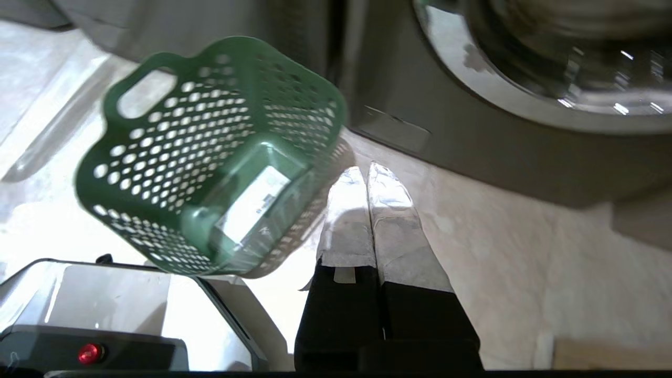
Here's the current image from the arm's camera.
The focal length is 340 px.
**What's the depth of pixel (573, 363) in this frame? A rough figure will do.**
Roughly 0.65 m

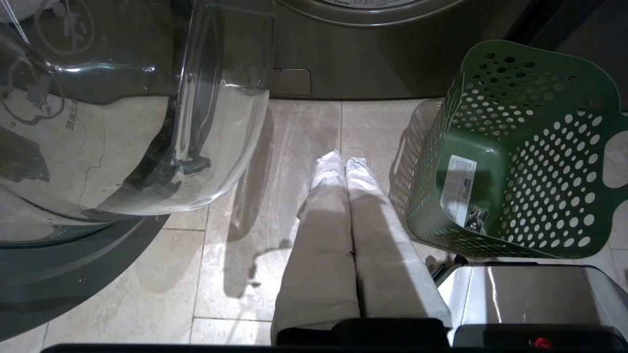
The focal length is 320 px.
**What's the depth of pixel (576, 140) in this frame? A rough figure will do.**
Roughly 0.61 m

